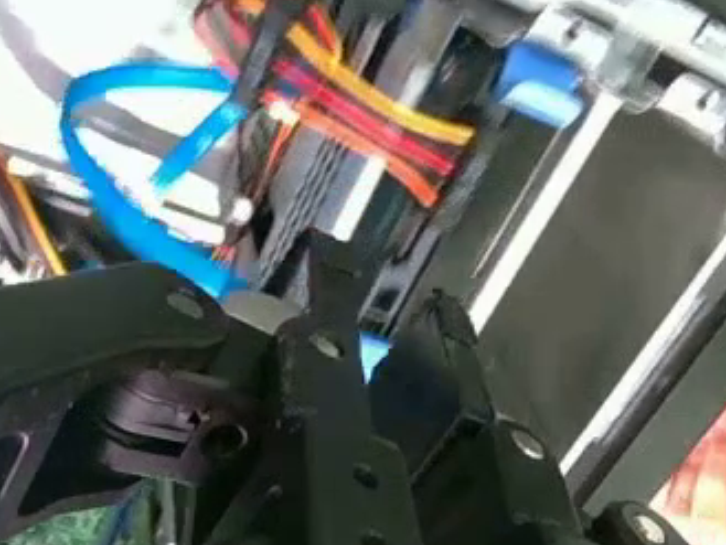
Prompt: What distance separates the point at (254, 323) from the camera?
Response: 4.6 in

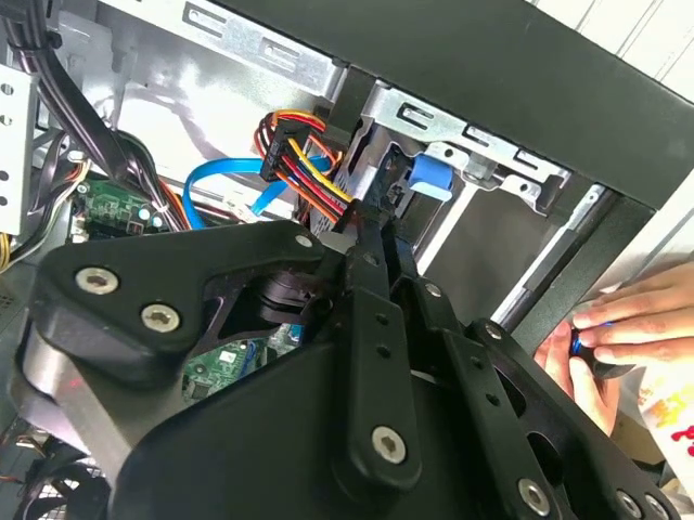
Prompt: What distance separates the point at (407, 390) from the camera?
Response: 3.0 in

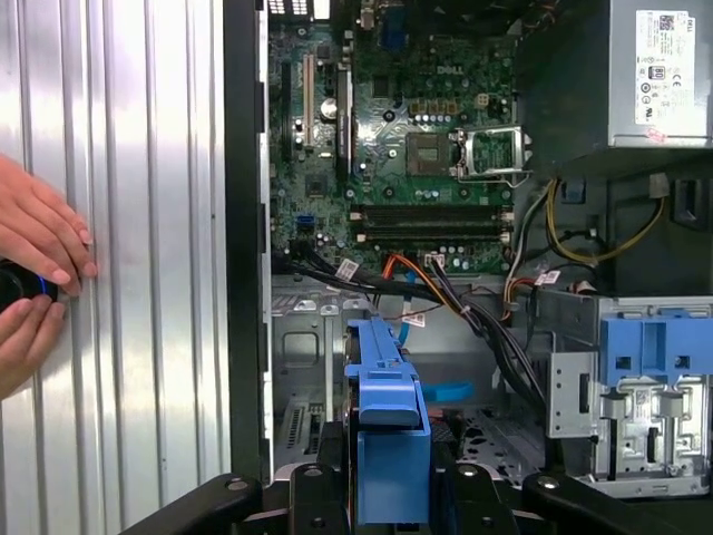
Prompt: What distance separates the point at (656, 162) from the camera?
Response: 13.9 in

